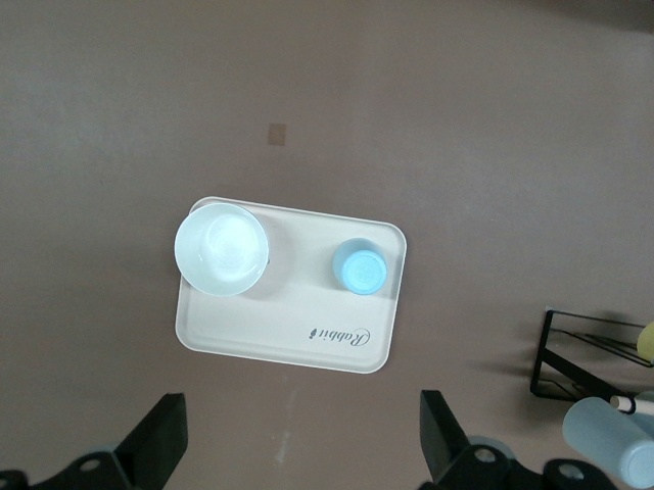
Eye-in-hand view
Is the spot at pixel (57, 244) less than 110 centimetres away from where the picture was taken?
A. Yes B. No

A

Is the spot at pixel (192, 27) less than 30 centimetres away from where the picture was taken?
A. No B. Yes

A

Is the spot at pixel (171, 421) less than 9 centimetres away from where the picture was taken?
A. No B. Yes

A

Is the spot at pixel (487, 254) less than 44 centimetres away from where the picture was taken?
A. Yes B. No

B

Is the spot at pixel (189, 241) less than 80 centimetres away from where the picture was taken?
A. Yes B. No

A

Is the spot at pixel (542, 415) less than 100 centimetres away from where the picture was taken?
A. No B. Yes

B

